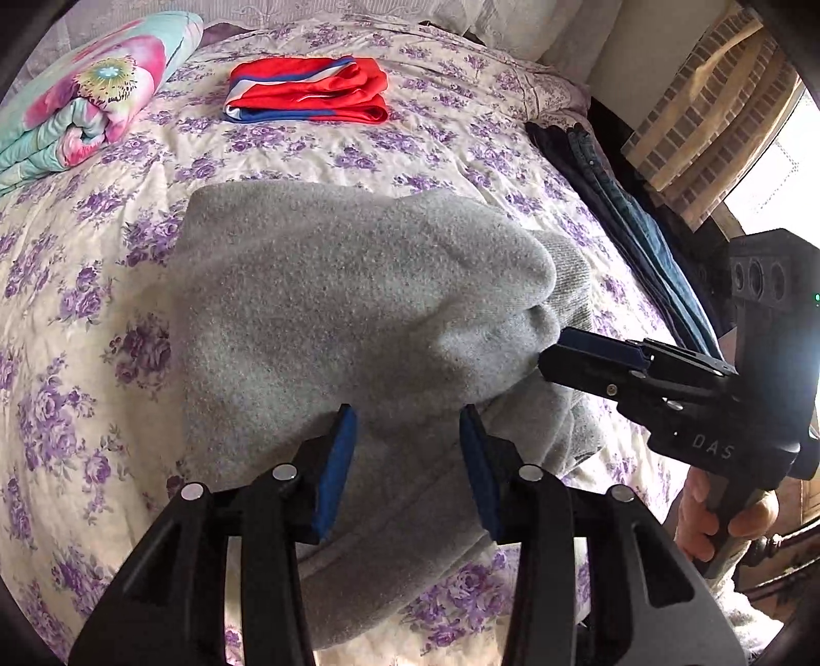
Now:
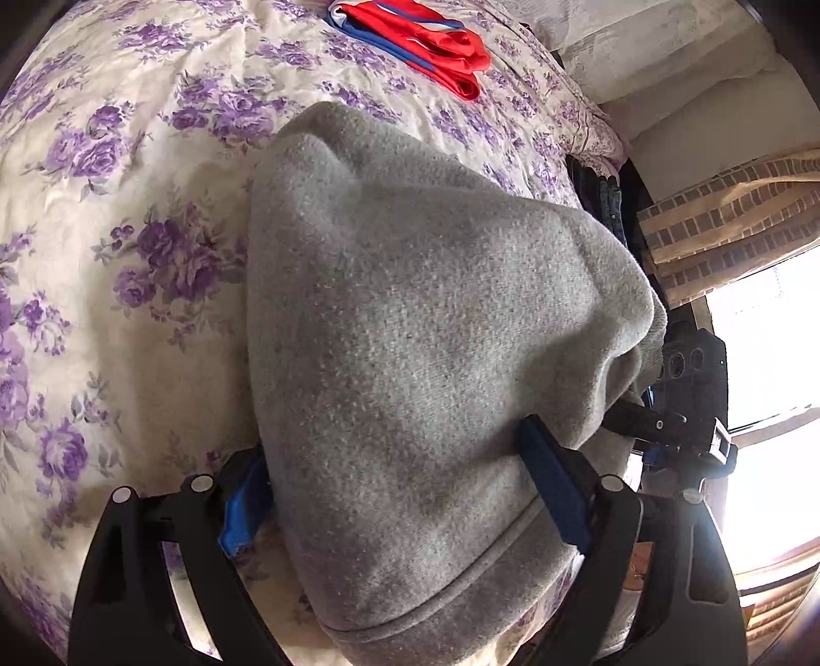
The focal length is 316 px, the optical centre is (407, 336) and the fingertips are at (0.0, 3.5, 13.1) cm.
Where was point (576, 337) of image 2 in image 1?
[421, 315]
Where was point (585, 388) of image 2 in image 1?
[432, 362]
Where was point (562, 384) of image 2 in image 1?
[406, 362]
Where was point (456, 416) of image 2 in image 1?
[285, 398]
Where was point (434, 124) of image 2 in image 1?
[335, 165]
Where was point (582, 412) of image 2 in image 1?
[442, 384]
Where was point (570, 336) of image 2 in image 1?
[409, 316]
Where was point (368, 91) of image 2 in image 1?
[268, 168]
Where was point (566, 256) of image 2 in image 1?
[395, 240]
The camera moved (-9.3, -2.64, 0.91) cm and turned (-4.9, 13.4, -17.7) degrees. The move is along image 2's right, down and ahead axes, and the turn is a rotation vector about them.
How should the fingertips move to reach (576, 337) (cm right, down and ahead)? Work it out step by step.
In image 1: (421, 315)
Lens distortion: too large to triangulate
Estimated depth ≈ 12.0 cm
Right of the camera ≈ 7.2 cm
Down from the camera ≈ 0.0 cm
From the fingertips = (right, down, depth) - fingertips = (7.2, 0.0, 12.0) - (0.0, 3.5, 13.1) = (7.2, -3.5, -1.1) cm
Would the fingertips close on that exact spot? no
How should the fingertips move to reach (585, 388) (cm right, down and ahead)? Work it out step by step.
In image 1: (432, 362)
Lens distortion: too large to triangulate
Estimated depth ≈ 11.2 cm
Right of the camera ≈ 7.2 cm
Down from the camera ≈ 2.1 cm
From the fingertips = (right, down, depth) - fingertips = (7.2, 2.1, 11.2) - (0.0, 3.5, 13.1) = (7.2, -1.4, -1.9) cm
Would the fingertips close on that exact spot? no
